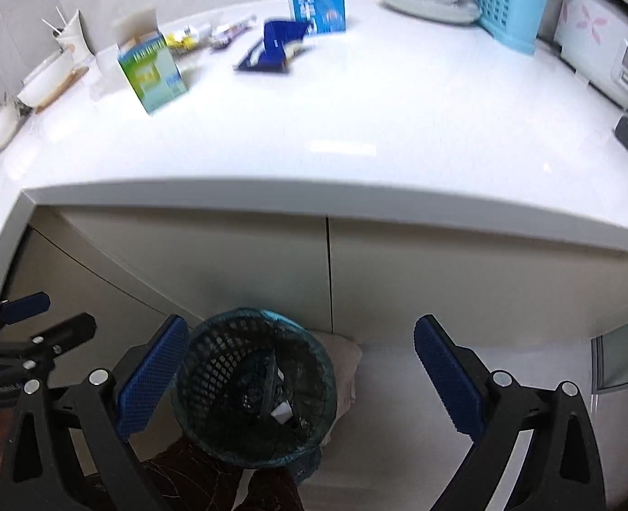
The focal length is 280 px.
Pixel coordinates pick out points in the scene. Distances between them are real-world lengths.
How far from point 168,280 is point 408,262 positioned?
44.0cm

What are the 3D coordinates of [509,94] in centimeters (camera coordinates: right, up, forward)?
(20.6, 16.2, 20.2)

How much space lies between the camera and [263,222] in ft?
0.83

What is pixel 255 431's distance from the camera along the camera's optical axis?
1.550ft

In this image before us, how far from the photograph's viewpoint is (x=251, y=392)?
24.15 inches

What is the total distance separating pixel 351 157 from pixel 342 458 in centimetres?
92.4

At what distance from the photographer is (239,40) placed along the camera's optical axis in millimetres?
289

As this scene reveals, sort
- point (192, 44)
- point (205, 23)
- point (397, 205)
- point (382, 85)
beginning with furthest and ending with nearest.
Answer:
point (205, 23) → point (192, 44) → point (382, 85) → point (397, 205)

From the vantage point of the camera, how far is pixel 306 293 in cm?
41.6

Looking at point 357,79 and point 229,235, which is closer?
point 357,79

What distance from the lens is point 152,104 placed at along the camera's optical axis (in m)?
0.21

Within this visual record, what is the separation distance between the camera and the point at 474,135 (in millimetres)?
174

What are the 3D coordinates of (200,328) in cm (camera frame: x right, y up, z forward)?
(-19.5, -12.8, 44.8)

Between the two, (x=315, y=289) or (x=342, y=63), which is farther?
(x=315, y=289)

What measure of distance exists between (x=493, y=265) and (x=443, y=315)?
0.20 m

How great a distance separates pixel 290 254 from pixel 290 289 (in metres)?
0.12

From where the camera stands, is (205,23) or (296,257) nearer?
(296,257)

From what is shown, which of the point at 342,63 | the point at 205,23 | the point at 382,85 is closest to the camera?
the point at 382,85

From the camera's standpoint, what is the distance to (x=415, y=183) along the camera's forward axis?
156 mm

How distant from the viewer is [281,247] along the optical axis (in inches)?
11.38

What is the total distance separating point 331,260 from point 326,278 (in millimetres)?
58

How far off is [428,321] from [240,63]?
282mm

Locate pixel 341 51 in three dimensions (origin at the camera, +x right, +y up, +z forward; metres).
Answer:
(0.032, 0.220, 0.244)
